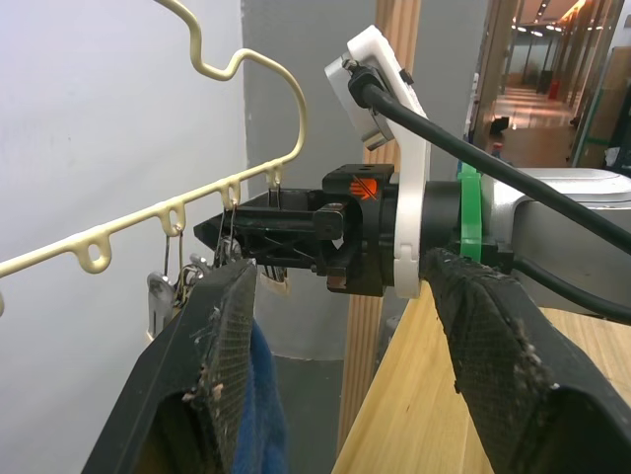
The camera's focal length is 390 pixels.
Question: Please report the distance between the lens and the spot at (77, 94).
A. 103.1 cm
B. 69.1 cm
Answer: B

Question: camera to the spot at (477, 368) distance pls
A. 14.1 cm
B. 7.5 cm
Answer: B

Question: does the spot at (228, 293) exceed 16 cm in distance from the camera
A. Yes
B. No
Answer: B

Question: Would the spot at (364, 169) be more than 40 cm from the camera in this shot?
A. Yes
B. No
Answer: B

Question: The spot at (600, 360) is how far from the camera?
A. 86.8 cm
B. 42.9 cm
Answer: B

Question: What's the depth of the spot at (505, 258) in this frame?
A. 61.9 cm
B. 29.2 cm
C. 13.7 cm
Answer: C

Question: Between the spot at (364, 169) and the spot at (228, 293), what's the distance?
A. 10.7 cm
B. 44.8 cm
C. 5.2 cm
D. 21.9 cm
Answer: A

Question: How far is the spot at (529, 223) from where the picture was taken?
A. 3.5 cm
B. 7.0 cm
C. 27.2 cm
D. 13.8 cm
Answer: D

